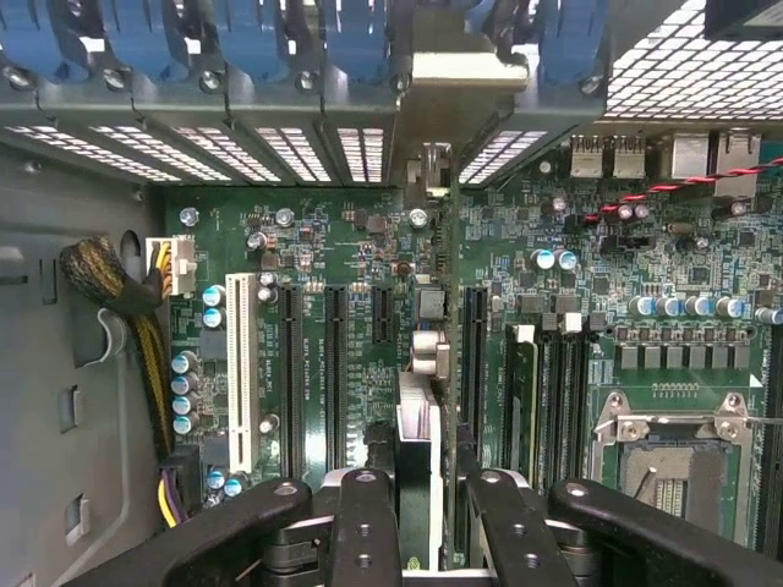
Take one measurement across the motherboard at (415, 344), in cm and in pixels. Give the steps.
Physical size ≈ 27.6 cm
Endpoints: (171, 334), (772, 360)
Apparent size = √((772 - 171)² + (360 - 334)²) = 602 px
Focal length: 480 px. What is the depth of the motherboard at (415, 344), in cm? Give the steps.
Depth = focal length · physical size / apparent size = 480 · 27.6 / 602 = 22.0 cm
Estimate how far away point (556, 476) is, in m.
0.22
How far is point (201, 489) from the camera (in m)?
0.21
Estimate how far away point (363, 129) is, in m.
0.12
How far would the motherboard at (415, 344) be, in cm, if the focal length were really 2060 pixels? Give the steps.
Depth = focal length · physical size / apparent size = 2060 · 27.6 / 602 = 94.4 cm
